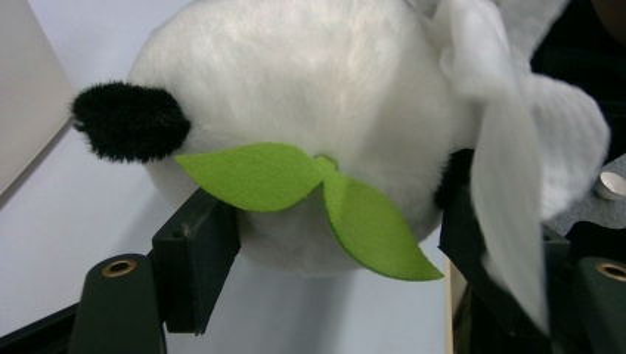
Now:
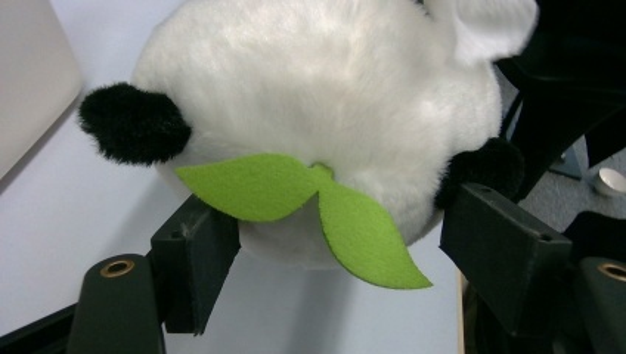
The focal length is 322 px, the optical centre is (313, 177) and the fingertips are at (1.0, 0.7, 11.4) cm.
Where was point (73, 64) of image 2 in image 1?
[64, 83]
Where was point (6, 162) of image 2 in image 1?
[7, 176]
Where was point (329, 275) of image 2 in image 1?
[327, 283]
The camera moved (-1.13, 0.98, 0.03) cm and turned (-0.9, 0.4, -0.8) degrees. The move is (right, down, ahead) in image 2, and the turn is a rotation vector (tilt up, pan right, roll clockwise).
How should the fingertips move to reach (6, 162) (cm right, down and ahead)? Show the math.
Match in image 1: (7, 176)
Lens distortion: small
With the camera's turn undone = (7, 176) rotated by (0.9, -0.4, 0.8) degrees = (3, 167)
Parallax in y = 167 - 162 = 5 px, too small to triangulate
Estimated depth ≈ 19.8 cm
Right of the camera ≈ -19.1 cm
Down from the camera ≈ -0.9 cm
Offset = (right, down, depth) - fingertips = (-19.1, -0.9, 19.8) - (1.0, 0.7, 11.4) = (-20.1, -1.6, 8.4) cm
Between the fingers? no
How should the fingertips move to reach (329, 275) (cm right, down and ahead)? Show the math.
Match in image 1: (327, 283)
Lens distortion: small
With the camera's turn undone = (327, 283) rotated by (0.9, -0.4, 0.8) degrees = (323, 278)
Parallax in x = 323 - 329 = -6 px, too small to triangulate
Estimated depth ≈ 20.1 cm
Right of the camera = (x - centre x) × depth / focal length = (329 - 313) × 20.1 / 322 = 1.0 cm
Down from the camera = (y - centre y) × depth / focal length = (275 - 177) × 20.1 / 322 = 6.1 cm
Offset = (right, down, depth) - fingertips = (1.0, 6.1, 20.1) - (1.0, 0.7, 11.4) = (0.0, 5.4, 8.7) cm
Between the fingers? no
